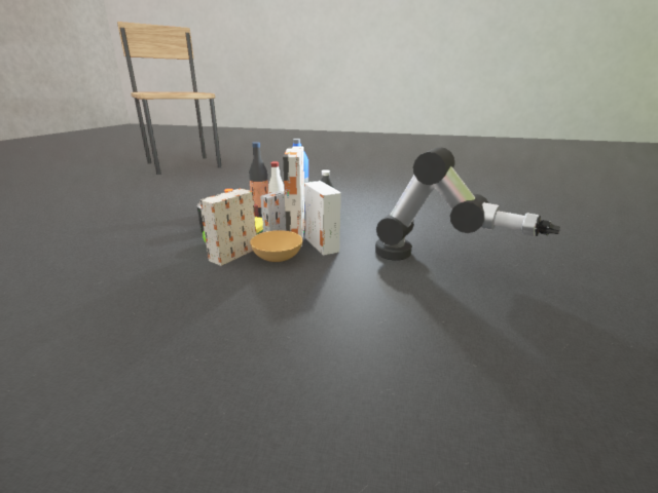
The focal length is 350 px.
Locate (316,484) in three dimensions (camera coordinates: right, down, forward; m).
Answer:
(-0.018, 0.338, 0.497)

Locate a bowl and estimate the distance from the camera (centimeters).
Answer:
(277, 243), 119.9 centimeters

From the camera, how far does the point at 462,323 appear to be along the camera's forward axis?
2.756ft

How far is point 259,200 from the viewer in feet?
4.842

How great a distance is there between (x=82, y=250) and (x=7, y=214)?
25.28 inches

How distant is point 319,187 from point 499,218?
0.549 metres

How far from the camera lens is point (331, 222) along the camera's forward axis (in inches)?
44.48

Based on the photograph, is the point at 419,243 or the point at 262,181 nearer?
the point at 419,243

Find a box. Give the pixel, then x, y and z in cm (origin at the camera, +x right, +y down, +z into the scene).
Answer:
(228, 225), at (-30.7, -6.5, 107.5)

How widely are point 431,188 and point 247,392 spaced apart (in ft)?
2.411

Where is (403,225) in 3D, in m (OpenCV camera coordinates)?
(0.233, -0.066, 1.096)

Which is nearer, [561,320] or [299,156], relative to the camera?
[561,320]

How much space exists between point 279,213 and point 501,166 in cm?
190.7

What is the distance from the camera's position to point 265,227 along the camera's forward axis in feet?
4.167

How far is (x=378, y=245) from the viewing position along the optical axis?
115.5 centimetres

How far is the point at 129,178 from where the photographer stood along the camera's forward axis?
208.2 centimetres

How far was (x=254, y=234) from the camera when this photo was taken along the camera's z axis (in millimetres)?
1178

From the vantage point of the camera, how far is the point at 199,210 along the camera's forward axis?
4.182ft

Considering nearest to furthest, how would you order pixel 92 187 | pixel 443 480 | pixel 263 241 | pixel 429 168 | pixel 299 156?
pixel 443 480, pixel 429 168, pixel 299 156, pixel 263 241, pixel 92 187

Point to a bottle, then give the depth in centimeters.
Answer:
[258, 177], 143.4 centimeters
